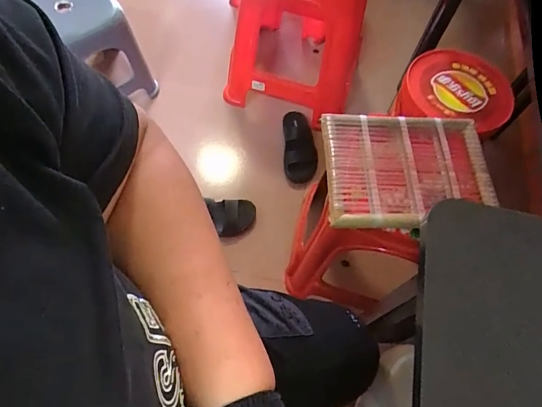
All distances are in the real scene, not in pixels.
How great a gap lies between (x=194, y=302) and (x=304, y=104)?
110.7cm

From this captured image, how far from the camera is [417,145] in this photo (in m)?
0.735

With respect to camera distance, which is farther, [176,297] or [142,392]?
[176,297]

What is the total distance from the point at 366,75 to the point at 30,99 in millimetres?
1214

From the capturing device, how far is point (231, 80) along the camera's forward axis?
1444 mm

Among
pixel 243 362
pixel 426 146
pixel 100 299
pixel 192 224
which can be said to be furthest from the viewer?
pixel 426 146

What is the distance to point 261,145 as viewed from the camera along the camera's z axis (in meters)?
1.241

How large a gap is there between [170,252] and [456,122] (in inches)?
26.85

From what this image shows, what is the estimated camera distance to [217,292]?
249 mm

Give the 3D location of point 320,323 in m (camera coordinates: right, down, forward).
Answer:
(0.062, 0.152, 0.507)

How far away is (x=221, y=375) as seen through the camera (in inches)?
8.49

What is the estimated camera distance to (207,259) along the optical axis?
0.862 feet

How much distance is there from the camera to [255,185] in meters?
1.226

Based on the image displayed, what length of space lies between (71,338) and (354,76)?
4.068ft

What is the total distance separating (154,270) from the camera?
0.831 ft

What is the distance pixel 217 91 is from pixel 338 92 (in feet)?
1.284

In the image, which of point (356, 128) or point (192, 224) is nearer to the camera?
point (192, 224)

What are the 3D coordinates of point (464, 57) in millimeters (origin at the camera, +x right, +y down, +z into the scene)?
(489, -369, 1007)

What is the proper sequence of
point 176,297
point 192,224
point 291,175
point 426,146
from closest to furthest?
point 176,297, point 192,224, point 426,146, point 291,175

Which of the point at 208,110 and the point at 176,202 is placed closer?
the point at 176,202

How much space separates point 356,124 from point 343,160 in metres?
0.084

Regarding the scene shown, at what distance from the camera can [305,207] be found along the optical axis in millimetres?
1026

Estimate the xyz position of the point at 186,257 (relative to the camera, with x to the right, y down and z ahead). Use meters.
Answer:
(-0.055, 0.035, 0.261)
